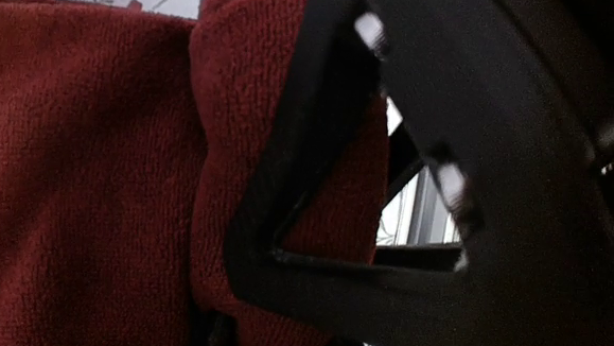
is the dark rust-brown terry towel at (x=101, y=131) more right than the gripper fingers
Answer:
no
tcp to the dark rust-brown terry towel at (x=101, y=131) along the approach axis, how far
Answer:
~17 millimetres
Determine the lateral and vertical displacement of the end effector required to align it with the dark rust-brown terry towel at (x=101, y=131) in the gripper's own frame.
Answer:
45 millimetres to the left; 50 millimetres up
